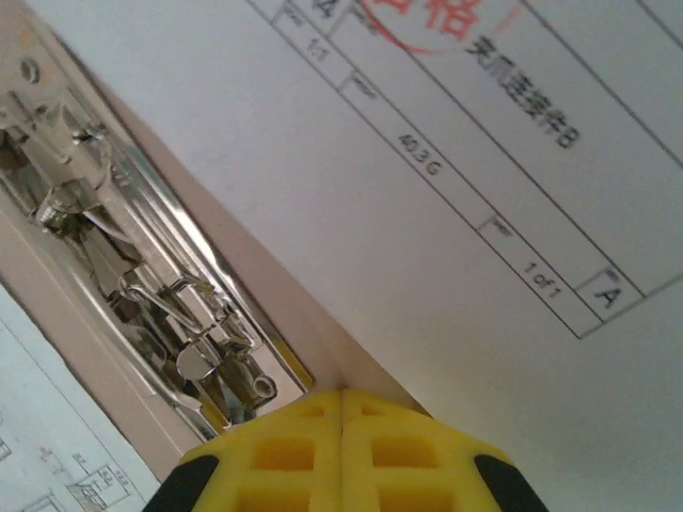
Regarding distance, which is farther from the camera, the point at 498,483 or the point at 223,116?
the point at 223,116

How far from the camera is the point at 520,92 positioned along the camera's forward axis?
61 millimetres

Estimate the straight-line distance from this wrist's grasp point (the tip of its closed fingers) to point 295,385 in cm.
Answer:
1.3

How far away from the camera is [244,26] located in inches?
2.82

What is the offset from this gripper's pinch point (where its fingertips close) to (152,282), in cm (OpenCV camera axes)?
(-4.6, -2.8, 0.5)

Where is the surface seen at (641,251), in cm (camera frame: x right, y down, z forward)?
(4.4, 0.0, 6.2)

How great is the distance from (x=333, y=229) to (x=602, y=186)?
44mm

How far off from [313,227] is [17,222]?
0.260 feet

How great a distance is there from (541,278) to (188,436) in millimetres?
95

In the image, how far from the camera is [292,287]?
0.284 ft

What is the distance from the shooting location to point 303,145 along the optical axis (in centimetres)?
7.5

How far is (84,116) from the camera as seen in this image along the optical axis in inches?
3.51

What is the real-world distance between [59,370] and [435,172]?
120 millimetres

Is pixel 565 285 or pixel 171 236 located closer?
pixel 565 285

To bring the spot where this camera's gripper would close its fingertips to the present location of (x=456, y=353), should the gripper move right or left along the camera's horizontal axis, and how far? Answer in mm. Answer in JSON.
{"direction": "right", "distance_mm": 20}

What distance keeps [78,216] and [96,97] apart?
2.9cm

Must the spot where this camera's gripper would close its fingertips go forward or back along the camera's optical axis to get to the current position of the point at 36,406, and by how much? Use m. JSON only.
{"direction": "forward", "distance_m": 0.034}

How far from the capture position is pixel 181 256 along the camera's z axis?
9.3 cm

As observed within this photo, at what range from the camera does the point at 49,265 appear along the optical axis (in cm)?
10.5

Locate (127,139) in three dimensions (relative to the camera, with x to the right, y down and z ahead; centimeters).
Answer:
(-4.6, -2.4, 8.8)

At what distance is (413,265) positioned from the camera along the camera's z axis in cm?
7.6

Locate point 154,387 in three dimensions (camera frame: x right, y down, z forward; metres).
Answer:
(-0.050, 0.035, 0.107)

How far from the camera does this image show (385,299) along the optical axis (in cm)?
8.0

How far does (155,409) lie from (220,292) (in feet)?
0.143
